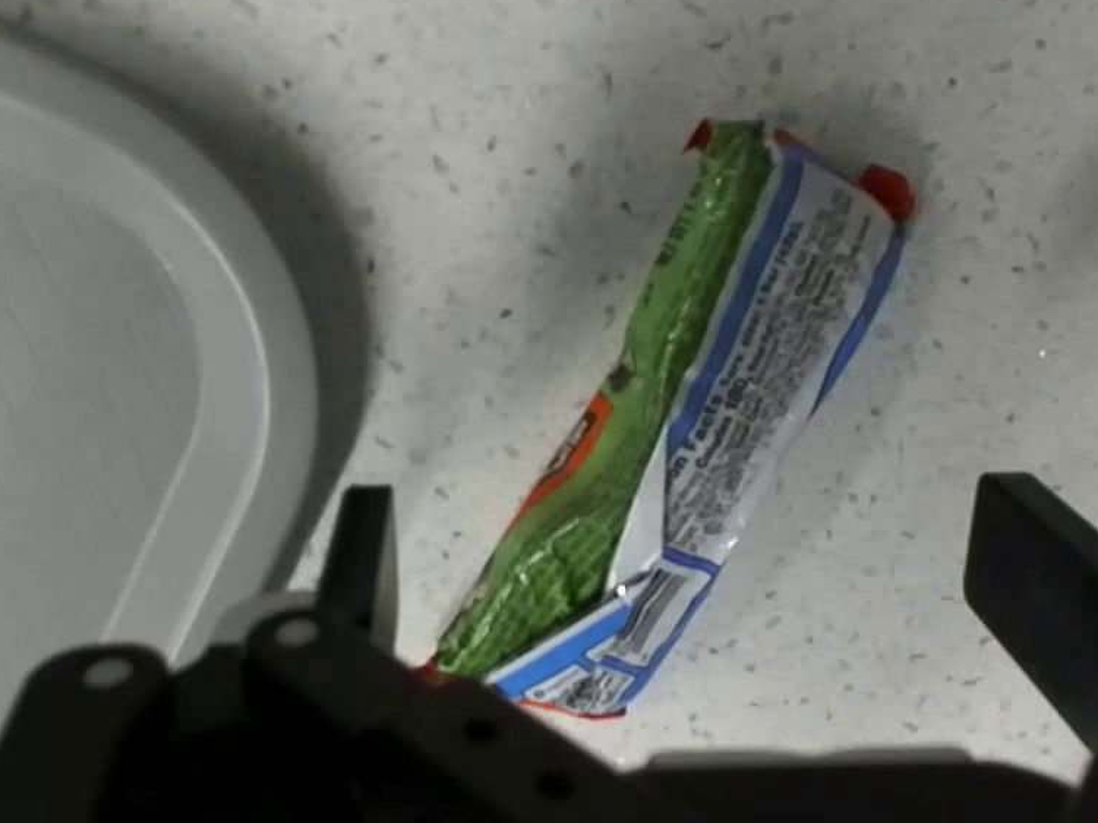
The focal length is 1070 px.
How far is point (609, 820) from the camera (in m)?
0.078
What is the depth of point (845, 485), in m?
0.225
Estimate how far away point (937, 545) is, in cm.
23.4
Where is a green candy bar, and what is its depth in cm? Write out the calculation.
Location: (540, 586)
Edge pixels: (497, 665), (765, 133)
Apparent size = √((765 − 497)² + (665 − 133)²) = 596 px
True size ≈ 10.6 cm
Depth = focal length × true size / apparent size = 1070 × 10.6 / 596 = 19.0 cm
